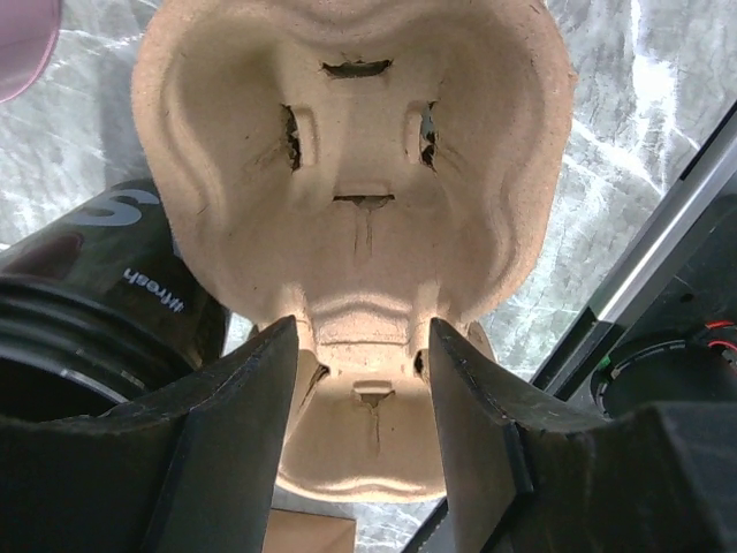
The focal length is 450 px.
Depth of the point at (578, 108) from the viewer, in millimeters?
172 millimeters
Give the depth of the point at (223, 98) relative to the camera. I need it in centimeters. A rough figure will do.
12 centimeters
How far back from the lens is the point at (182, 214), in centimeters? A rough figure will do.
12 centimeters
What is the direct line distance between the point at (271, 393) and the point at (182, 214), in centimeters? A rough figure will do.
5 centimeters
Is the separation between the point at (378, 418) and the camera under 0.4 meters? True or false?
True
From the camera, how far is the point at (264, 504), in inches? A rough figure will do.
4 inches
